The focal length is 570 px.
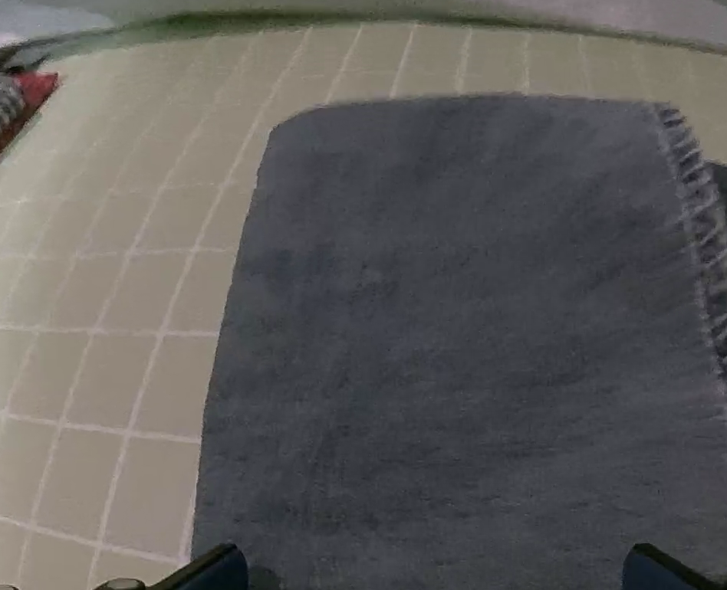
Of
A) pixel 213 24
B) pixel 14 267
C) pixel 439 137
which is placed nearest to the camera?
pixel 439 137

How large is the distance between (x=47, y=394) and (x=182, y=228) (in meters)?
0.105

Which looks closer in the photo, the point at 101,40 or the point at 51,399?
the point at 51,399

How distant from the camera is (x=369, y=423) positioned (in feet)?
0.626

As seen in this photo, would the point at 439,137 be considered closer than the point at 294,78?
Yes

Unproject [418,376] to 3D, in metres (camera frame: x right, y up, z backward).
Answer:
(0.019, -0.028, -0.199)

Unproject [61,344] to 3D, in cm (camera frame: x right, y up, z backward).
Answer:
(-14.7, -1.7, -25.2)

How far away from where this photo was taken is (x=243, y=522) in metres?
0.173

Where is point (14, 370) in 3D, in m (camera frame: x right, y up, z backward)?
(-0.176, -0.027, -0.248)

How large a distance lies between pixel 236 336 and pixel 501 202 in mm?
119

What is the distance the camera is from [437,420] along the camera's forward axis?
0.616 feet

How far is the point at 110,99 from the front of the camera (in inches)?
15.12

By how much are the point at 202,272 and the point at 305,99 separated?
138 millimetres

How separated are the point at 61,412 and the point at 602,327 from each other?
228 mm

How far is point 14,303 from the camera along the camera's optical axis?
0.905 feet

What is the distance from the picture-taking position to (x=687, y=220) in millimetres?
204

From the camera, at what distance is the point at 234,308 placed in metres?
0.230

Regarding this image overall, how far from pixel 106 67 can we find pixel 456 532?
0.445 meters

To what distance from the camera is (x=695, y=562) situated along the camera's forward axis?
0.136 m

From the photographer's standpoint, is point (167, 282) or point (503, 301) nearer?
point (503, 301)

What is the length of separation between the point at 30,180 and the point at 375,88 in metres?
0.235

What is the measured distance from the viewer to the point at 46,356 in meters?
0.249

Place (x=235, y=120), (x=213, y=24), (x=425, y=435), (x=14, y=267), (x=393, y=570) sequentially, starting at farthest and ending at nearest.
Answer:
1. (x=213, y=24)
2. (x=235, y=120)
3. (x=14, y=267)
4. (x=425, y=435)
5. (x=393, y=570)
